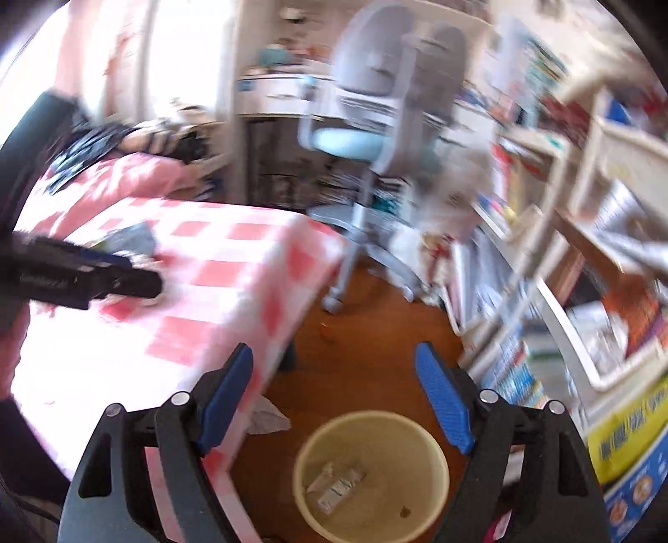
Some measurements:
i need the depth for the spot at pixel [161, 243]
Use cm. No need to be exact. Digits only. 34
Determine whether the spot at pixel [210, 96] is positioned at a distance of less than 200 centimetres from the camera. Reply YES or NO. YES.
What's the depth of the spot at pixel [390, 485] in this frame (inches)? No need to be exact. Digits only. 14
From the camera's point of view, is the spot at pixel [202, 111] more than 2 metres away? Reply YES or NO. NO.
